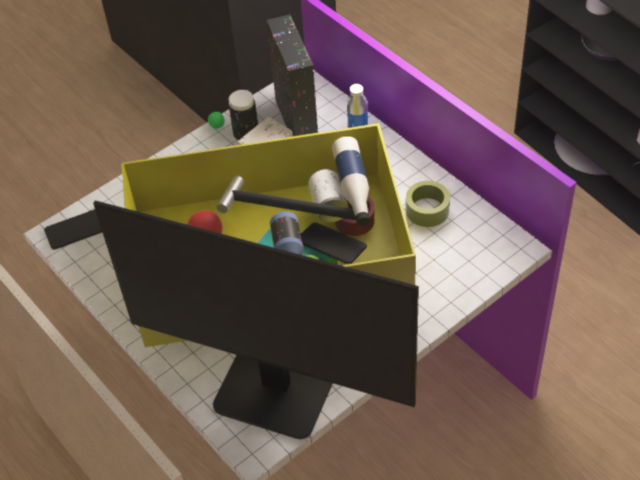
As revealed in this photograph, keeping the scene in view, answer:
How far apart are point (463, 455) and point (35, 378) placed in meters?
1.122

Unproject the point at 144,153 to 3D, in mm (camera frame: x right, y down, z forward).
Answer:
(-588, -290, 3699)

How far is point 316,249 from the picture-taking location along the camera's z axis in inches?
96.54

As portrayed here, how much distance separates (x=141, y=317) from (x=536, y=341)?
1080 millimetres

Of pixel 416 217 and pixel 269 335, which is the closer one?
pixel 269 335

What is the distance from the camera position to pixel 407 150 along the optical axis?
2.741m

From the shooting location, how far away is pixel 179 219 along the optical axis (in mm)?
2632

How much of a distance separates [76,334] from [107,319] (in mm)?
823

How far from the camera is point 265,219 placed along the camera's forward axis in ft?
8.589

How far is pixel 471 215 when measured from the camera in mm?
2596

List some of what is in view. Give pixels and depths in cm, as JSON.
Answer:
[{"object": "jar", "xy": [242, 113], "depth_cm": 270.6}, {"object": "hammer", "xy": [278, 202], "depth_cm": 248.7}]

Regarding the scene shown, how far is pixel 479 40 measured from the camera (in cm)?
397.3

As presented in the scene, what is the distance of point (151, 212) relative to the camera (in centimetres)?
265.1

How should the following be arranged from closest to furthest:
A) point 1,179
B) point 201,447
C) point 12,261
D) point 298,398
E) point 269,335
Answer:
1. point 269,335
2. point 298,398
3. point 201,447
4. point 12,261
5. point 1,179

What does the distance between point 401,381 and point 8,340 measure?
1.105 meters

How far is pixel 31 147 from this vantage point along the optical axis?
374.5 centimetres

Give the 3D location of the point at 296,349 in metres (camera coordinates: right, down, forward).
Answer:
(-0.045, 0.212, 2.136)

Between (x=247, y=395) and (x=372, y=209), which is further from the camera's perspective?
(x=372, y=209)
